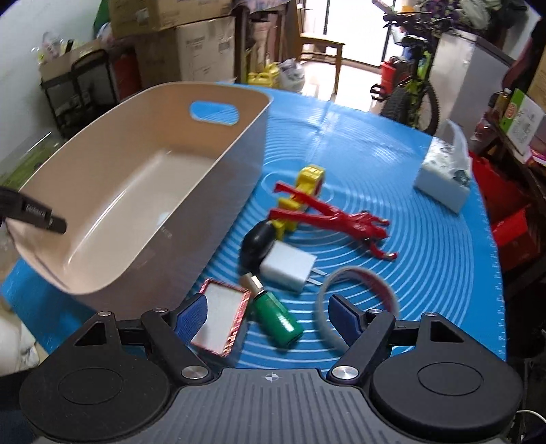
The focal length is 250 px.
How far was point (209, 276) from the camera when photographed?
0.255 metres

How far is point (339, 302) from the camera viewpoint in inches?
4.74

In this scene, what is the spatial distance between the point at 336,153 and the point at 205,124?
21.4cm

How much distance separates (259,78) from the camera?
1.252 m

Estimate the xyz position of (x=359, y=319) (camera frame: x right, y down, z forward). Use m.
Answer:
(0.037, 0.034, 0.099)

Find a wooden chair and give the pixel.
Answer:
(320, 47)

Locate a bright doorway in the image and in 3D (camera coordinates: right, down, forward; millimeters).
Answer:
(355,30), at (934, -2347, 2020)

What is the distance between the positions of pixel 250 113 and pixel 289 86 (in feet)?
4.869

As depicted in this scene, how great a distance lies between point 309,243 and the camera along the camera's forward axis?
28.7cm

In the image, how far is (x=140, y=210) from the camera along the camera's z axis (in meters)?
0.300

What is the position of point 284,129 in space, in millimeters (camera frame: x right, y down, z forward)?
(23, -201, 435)

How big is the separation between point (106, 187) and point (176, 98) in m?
0.161

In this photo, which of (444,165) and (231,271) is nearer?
(231,271)

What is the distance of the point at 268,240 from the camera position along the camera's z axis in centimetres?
24.2

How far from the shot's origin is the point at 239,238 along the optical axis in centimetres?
28.6

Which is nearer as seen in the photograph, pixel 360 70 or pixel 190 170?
pixel 190 170

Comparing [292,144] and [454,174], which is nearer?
[454,174]

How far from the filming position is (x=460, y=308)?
0.238 metres

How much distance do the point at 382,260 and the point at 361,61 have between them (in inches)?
120.16
